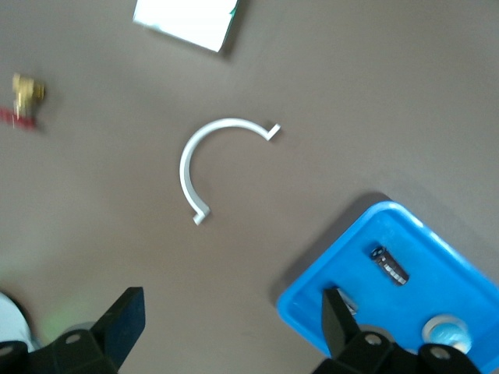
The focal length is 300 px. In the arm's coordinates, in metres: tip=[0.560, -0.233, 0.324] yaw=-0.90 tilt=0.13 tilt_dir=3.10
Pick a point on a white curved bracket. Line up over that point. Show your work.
White curved bracket: pixel (201, 209)
Where the gripper would land: (263, 190)
Error right in the picture: about -0.098 m
Error up in the picture: about -0.027 m
Picture right, in the arm's axes = (cos(yaw), sin(yaw)) = (cos(-0.90), sin(-0.90)) = (0.622, -0.783)
Picture up, in the arm's axes = (-sin(yaw), cos(yaw)) = (0.783, 0.622)
Move = error right * picture right + error up * picture up = -0.098 * (0.622, -0.783) + (-0.027) * (0.783, 0.622) = (-0.082, 0.060) m
New position = tip + move = (0.560, -0.233) + (-0.082, 0.060) = (0.478, -0.173) m
Length of the move = sqrt((-0.082)^2 + 0.060^2) = 0.102 m
Lined up to begin with (within 0.02 m)? 0.102 >= 0.02, so no
